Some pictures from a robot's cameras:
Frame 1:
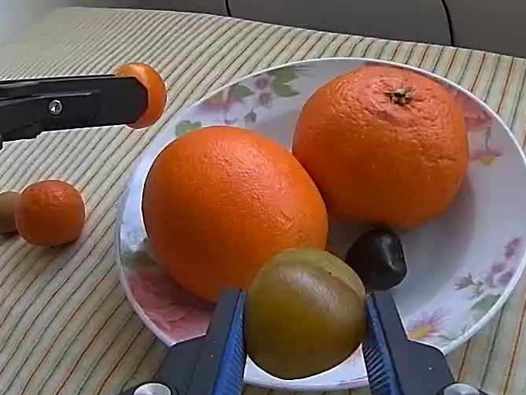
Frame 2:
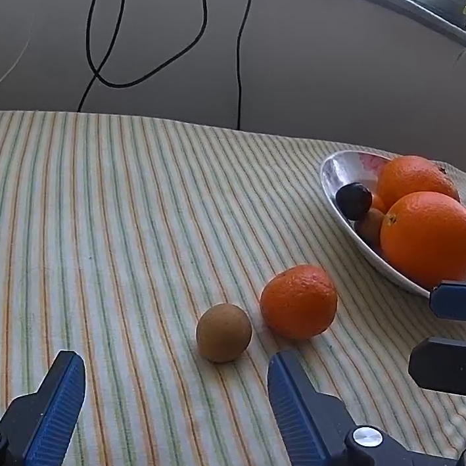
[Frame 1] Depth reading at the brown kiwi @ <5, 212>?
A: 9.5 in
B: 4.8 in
A: 9.5 in
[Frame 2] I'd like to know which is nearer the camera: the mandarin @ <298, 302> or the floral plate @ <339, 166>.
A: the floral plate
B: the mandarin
B: the mandarin
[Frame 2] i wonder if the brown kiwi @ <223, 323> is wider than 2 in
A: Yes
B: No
B: No
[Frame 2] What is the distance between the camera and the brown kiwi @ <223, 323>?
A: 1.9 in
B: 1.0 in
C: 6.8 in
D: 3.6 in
C: 6.8 in
